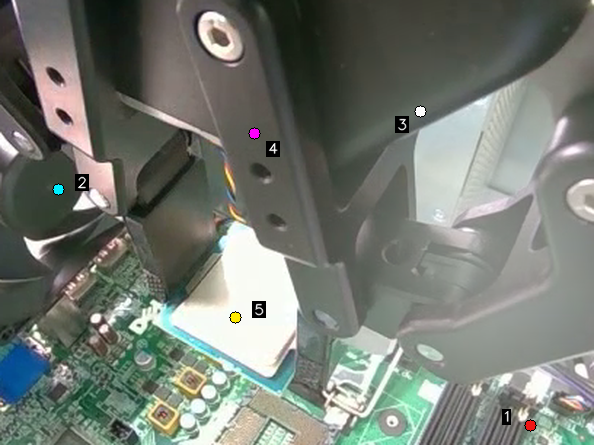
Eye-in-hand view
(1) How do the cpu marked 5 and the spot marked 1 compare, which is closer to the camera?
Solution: cpu marked 5
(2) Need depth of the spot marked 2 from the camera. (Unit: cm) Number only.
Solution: 20.5
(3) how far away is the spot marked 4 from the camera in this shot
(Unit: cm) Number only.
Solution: 7.6
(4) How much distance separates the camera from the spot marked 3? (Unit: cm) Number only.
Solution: 7.0
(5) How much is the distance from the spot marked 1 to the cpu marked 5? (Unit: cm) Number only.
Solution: 16.0
